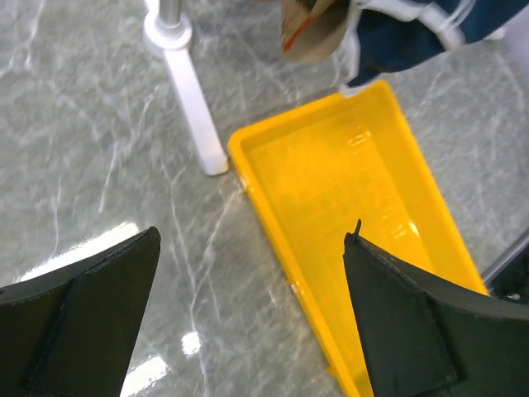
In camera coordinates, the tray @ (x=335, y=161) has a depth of 46.4 centimetres.
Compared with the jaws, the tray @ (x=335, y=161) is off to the right.
